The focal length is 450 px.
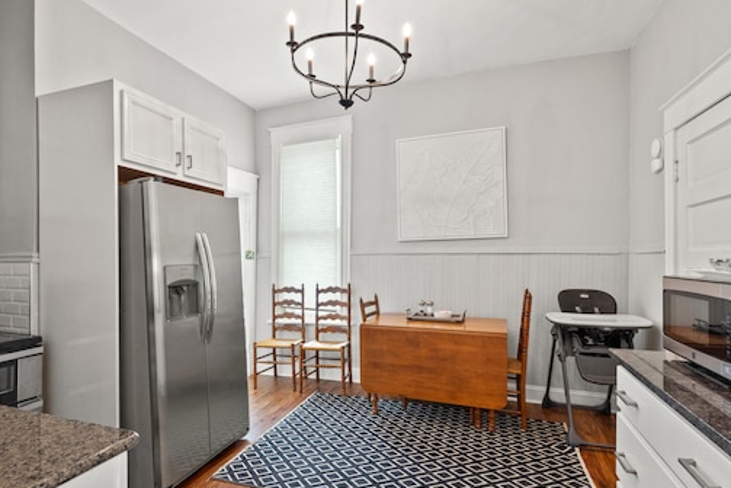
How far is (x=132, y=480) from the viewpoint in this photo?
2.22 m

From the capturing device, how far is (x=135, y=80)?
319cm

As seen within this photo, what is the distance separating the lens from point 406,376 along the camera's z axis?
10.6 feet

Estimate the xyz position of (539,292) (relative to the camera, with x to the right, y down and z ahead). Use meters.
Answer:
(1.43, 0.40, 3.79)

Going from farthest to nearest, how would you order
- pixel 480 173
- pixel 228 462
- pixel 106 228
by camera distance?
pixel 480 173 > pixel 228 462 > pixel 106 228

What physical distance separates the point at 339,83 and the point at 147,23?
1.61m

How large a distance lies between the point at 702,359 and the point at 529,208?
2.51m

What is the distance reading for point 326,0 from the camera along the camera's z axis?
9.41 ft

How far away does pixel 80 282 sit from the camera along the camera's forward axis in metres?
2.26

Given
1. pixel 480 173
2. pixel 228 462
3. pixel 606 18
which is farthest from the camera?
pixel 480 173

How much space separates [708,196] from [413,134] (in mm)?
2334

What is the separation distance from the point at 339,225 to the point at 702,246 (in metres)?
2.78

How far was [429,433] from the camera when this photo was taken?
3.08 metres

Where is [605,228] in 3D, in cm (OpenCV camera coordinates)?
(188, -12, 367)

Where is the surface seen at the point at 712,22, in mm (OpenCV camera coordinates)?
(1722, -1100, 2374)

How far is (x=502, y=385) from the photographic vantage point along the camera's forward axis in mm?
2992

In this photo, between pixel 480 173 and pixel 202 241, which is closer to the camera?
pixel 202 241

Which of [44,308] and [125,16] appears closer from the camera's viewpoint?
[44,308]

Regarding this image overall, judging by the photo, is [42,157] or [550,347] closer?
[42,157]

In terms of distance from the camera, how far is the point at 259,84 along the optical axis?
13.6ft

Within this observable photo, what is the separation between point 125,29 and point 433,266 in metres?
3.00

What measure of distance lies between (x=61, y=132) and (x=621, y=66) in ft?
12.8

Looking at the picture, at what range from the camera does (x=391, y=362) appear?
328cm
